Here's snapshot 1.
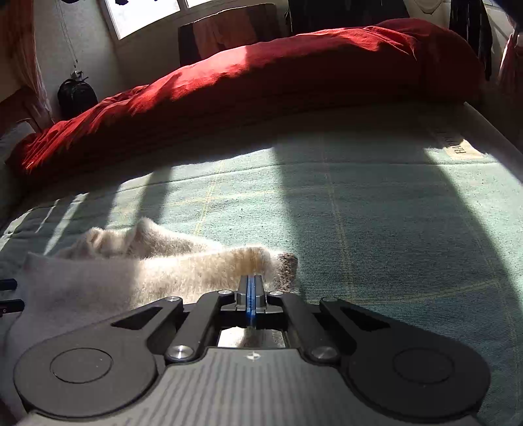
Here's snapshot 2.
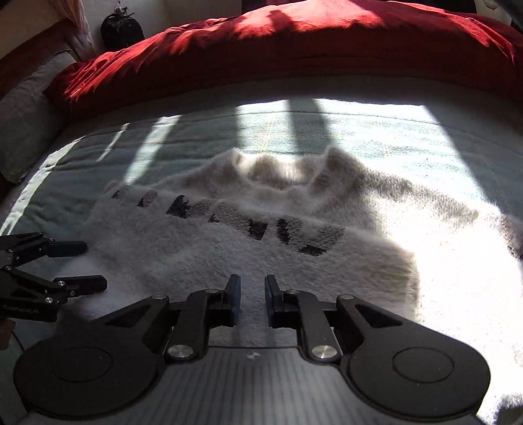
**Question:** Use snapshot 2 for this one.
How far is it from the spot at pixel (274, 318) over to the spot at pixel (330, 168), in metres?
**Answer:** 0.179m

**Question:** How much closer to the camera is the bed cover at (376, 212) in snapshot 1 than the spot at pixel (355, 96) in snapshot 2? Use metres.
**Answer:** 0.103m

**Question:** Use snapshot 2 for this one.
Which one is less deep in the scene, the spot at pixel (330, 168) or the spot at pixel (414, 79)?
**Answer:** the spot at pixel (330, 168)

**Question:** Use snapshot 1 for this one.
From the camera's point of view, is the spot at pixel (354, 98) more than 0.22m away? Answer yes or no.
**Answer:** yes

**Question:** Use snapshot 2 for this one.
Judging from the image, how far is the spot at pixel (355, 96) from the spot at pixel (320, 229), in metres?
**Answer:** 0.278m

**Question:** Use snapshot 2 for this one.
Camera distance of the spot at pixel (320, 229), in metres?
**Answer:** 0.201m

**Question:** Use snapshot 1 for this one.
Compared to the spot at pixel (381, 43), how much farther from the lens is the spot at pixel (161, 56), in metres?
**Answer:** 1.337m

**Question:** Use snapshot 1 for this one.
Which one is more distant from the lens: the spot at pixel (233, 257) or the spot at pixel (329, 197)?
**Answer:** the spot at pixel (329, 197)

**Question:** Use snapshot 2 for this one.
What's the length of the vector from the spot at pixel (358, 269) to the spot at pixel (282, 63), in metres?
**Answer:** 0.450m

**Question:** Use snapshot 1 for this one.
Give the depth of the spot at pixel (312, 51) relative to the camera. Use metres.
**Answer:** 0.397m

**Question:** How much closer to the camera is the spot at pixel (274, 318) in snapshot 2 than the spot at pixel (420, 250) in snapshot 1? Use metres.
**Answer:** 0.095m

